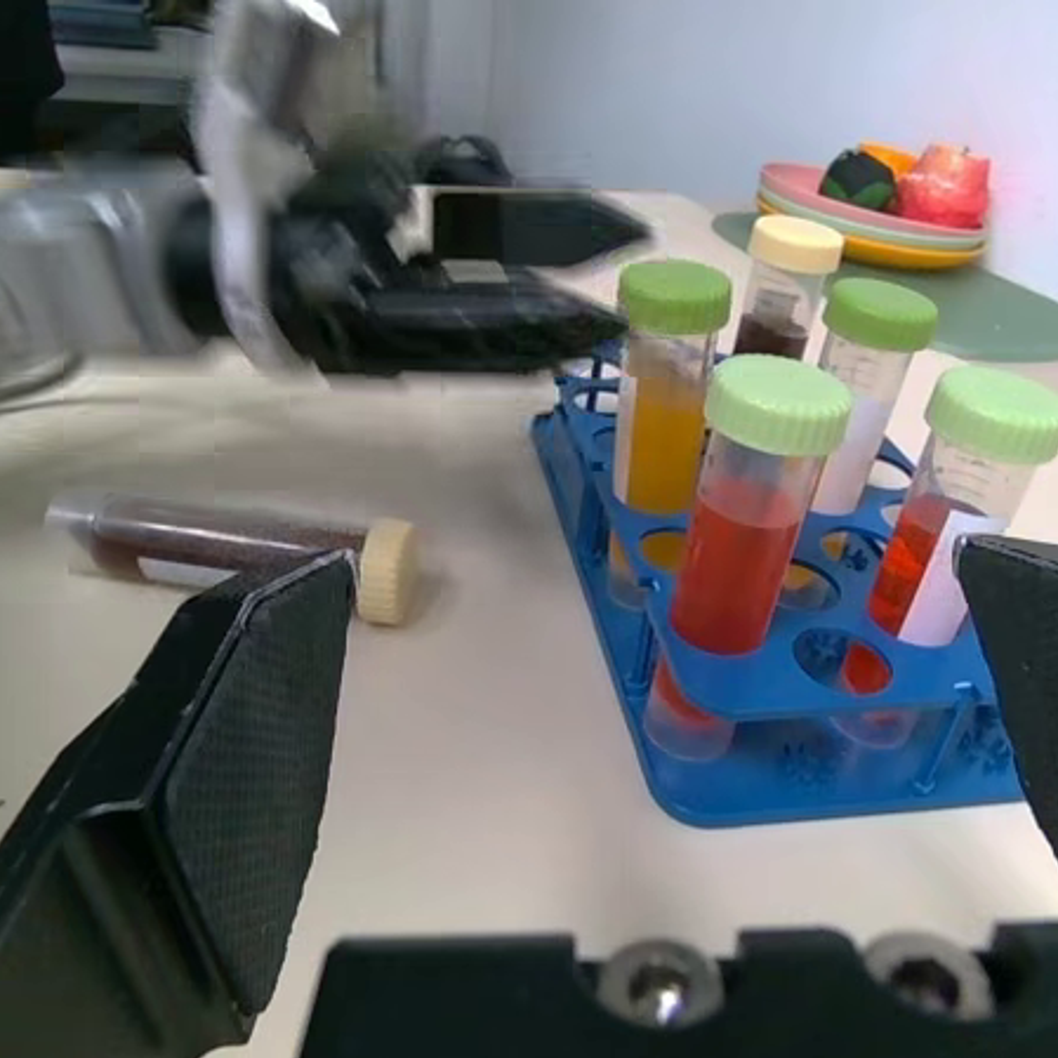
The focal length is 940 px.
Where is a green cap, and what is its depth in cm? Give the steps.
Position in the image: (776, 406)
Edges: (712, 388), (846, 424)
Size in pixels = sqrt((846 - 712)**2 + (424 - 388)**2) = 139 px
Physical size ~ 3.0 cm
Depth = focal length * physical size / size in pixels = 940 * 3.0 / 139 = 20.3 cm
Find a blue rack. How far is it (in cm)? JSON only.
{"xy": [792, 766], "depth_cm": 26.4}
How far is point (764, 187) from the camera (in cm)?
77.5
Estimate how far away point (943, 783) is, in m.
0.267
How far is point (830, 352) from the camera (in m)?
0.292
